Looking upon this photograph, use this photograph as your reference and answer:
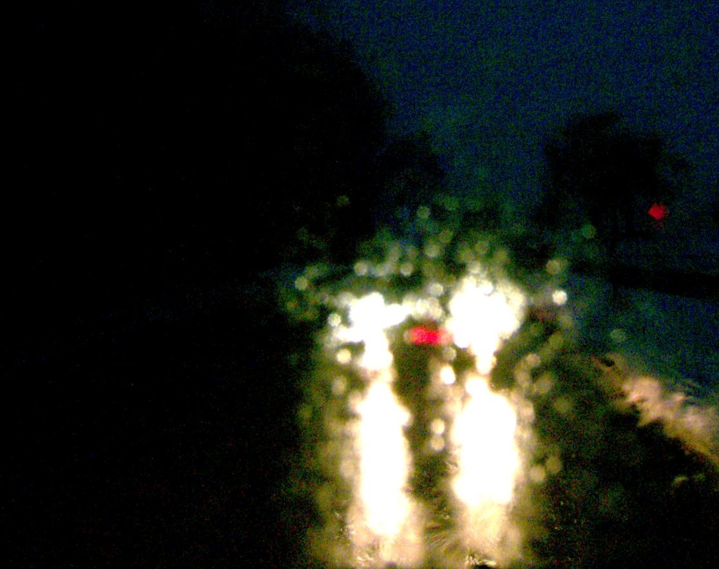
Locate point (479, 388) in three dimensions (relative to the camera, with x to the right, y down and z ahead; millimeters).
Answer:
(1386, 1179, 7171)

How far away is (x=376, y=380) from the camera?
786 centimetres

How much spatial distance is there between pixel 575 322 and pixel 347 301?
789cm

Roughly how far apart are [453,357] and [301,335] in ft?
14.5

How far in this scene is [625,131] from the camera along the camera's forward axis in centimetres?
4198

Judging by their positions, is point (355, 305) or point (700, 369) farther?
point (355, 305)

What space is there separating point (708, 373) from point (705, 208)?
71.8 feet

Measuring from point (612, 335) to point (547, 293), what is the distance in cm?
672

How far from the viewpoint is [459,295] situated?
311 inches

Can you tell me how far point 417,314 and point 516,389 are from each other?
5.03ft

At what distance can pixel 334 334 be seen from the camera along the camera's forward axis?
11.9 m

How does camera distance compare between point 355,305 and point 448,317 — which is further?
point 355,305

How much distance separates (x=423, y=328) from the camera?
295 inches

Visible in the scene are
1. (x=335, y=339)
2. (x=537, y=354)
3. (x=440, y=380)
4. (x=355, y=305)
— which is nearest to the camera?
(x=440, y=380)

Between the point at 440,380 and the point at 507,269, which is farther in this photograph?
the point at 507,269

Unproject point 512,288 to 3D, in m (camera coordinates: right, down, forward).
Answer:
(4.76, 0.12, 19.23)

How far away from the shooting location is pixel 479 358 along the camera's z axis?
790 centimetres

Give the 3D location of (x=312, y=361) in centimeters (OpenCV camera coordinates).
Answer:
(-65, 110, 914)

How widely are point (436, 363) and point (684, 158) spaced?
885 inches

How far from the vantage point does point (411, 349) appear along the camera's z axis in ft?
25.6

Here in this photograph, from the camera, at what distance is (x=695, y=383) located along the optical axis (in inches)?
249

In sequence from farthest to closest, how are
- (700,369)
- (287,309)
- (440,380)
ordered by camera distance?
(287,309) > (440,380) > (700,369)

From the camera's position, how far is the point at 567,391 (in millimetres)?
6920
